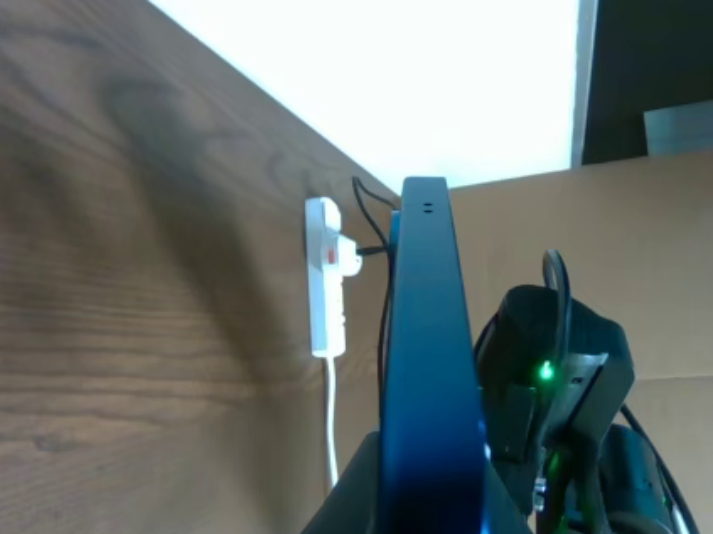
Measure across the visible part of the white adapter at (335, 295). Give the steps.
True size ≈ 20.5 cm
Edge pixels: (331, 199), (338, 353)
Apparent size = √((338 − 331)² + (353 − 199)²) = 154 px
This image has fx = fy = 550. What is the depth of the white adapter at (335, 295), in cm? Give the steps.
Distance = focal length × true size / apparent size = 550 × 20.5 / 154 = 73.2 cm
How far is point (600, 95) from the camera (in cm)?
99.9
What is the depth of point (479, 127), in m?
0.825
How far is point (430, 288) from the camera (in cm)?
10.1
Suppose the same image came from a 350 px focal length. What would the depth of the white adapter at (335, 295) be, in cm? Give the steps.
Distance = focal length × true size / apparent size = 350 × 20.5 / 154 = 46.6 cm
